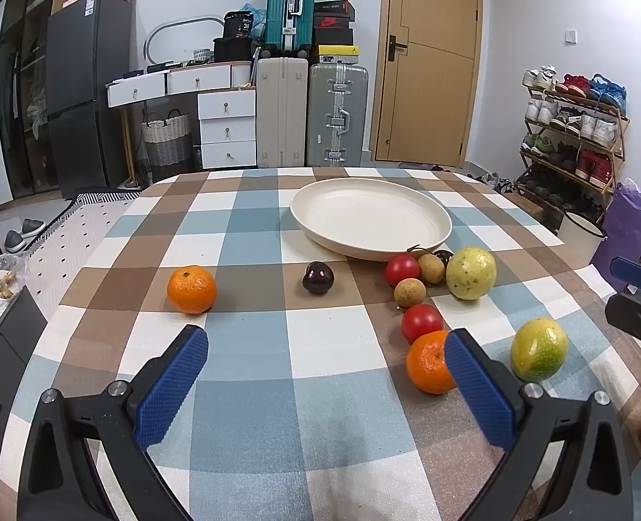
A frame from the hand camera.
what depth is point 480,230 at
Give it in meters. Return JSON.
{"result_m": 0.397}
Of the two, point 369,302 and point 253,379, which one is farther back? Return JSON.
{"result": "point 369,302"}
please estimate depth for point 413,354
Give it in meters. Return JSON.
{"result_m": 0.184}
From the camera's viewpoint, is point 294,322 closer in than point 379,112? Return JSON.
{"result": true}
